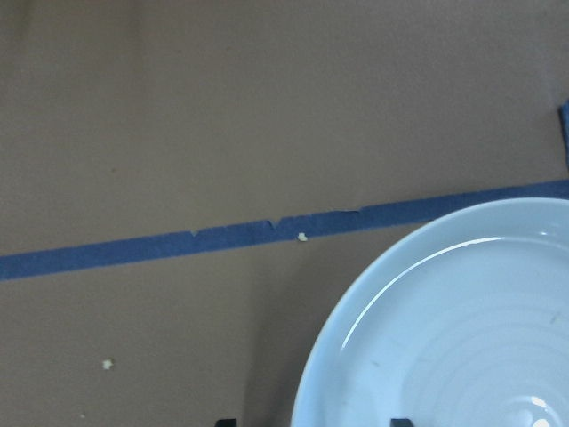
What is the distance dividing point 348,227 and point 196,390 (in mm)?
89

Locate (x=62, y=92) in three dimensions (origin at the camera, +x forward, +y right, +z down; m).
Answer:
(0.174, -0.093, -0.052)

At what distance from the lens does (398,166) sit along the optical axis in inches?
6.92

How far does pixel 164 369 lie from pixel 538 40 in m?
0.215

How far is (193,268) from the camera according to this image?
16.7cm

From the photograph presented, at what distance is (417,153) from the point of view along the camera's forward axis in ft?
0.580

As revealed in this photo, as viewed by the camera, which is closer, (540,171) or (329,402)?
(329,402)

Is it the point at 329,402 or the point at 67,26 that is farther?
the point at 67,26

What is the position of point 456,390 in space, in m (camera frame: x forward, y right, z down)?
(0.159, 0.066, 0.067)

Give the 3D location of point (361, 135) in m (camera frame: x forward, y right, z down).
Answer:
(0.177, 0.033, -0.034)

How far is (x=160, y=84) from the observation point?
0.176m

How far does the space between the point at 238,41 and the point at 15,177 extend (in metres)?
0.109

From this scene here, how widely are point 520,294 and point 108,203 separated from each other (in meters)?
0.170

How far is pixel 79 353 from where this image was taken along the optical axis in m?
0.161

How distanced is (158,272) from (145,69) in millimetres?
86

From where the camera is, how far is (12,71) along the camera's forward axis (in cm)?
17.4

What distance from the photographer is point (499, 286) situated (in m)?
0.164

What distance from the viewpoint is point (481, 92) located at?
18.2cm

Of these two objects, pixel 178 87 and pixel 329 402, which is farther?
pixel 178 87

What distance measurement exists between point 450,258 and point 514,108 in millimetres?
75

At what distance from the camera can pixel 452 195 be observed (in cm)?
17.5
